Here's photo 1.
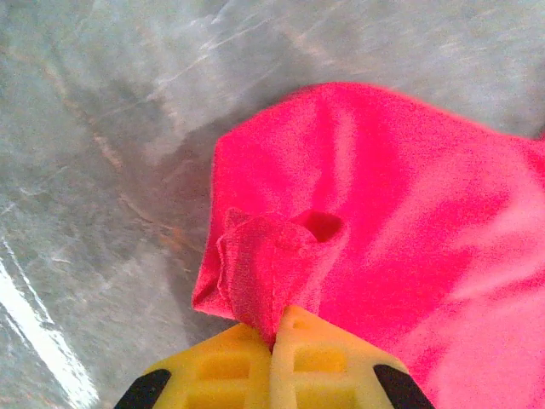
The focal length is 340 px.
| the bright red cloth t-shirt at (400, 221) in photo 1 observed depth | 18cm. |
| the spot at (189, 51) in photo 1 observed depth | 12cm. |
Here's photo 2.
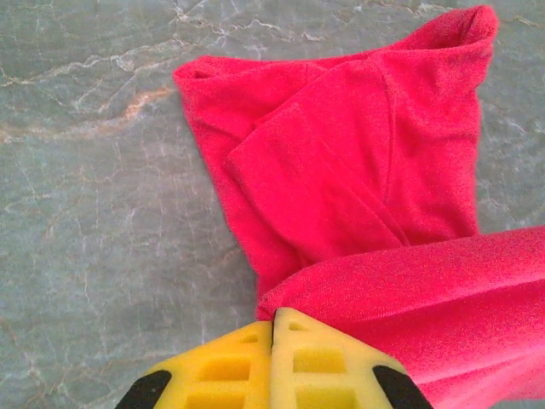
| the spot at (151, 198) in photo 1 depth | 13cm. |
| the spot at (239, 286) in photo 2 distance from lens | 21cm. |
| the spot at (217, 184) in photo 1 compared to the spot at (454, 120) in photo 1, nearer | The spot at (217, 184) in photo 1. |
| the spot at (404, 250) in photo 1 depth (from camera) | 18cm. |
